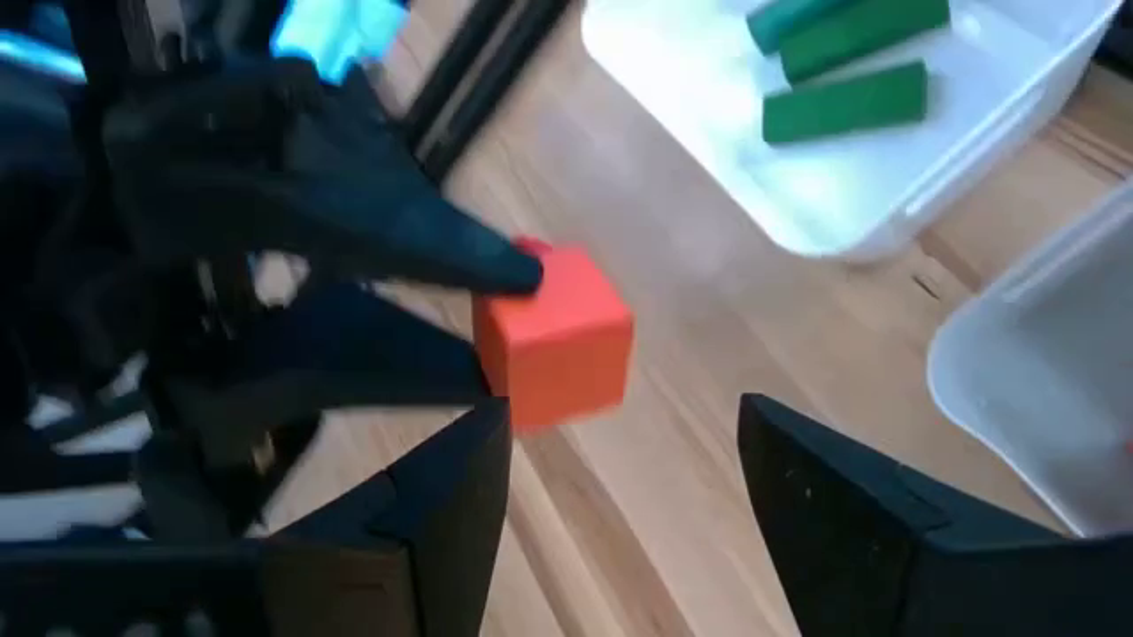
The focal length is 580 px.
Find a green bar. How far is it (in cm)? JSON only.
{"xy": [878, 99], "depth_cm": 27.2}
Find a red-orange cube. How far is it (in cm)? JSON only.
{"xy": [553, 335], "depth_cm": 13.2}
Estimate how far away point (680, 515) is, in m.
0.331
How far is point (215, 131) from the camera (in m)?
0.135
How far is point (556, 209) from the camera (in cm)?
40.9
